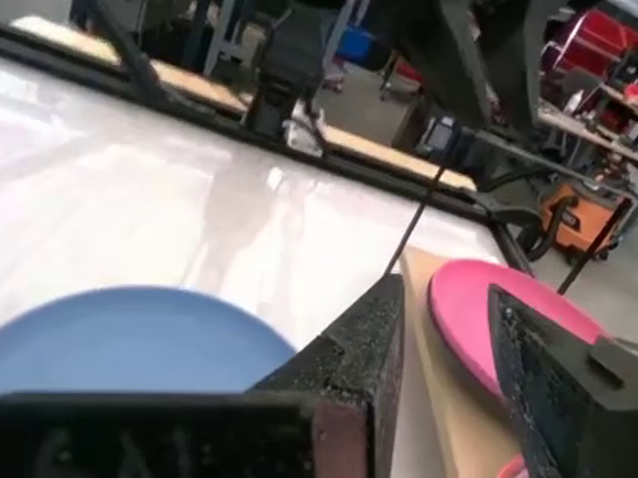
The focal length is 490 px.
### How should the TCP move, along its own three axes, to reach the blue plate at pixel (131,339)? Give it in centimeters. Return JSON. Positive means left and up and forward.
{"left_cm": 17.0, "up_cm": -12.4, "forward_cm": 15.5}

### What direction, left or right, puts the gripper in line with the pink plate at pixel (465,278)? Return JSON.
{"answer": "right"}

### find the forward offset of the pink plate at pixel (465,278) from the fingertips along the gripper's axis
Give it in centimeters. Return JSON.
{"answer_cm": 27.6}

